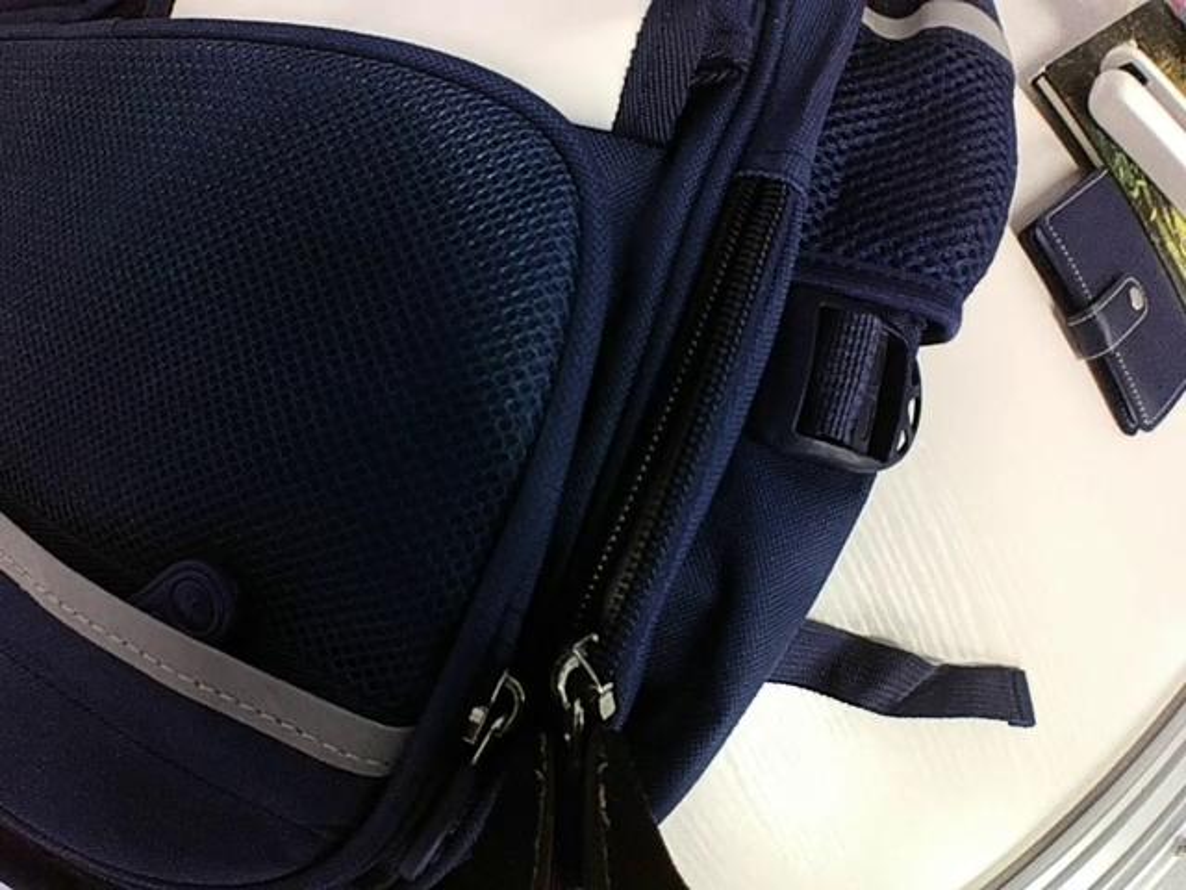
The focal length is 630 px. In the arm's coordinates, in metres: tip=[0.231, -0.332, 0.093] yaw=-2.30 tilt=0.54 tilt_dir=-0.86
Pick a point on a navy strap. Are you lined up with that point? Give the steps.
Navy strap: at (879, 677)
Where the gripper would land: (556, 625)
Offset right in the picture ≈ 0.112 m
Offset up in the picture ≈ -0.026 m
Picture right, in the arm's axes = (cos(yaw), sin(yaw)) = (cos(-2.30), sin(-2.30)) = (-0.666, -0.746)
Picture up, in the arm's axes = (-sin(yaw), cos(yaw)) = (0.746, -0.666)
Move = offset right × picture right + offset up × picture up = 0.112 × (-0.666, -0.746) + (-0.026) × (0.746, -0.666) = (-0.094, -0.066) m
Goal = tip + move = (0.231, -0.332) + (-0.094, -0.066) = (0.137, -0.398) m
Length of the move = √((-0.094)² + (-0.066)²) = 0.115 m
Lined up (within 0.02 m)? 0.115 ≥ 0.02, so no
